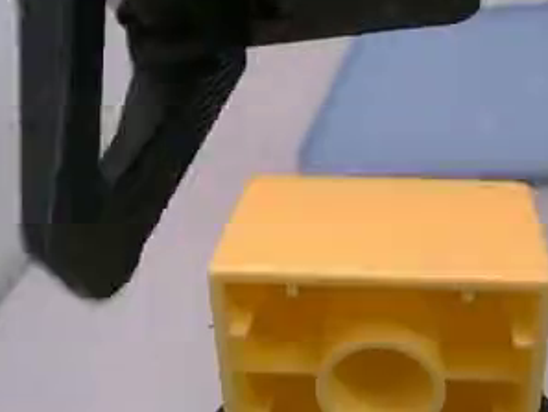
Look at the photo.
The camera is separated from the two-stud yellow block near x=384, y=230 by 7 cm.
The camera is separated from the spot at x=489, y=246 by 7 cm.
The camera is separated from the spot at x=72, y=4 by 9 cm.
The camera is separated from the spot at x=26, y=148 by 9 cm.
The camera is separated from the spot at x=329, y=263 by 7 cm.
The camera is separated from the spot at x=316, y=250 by 7 cm.
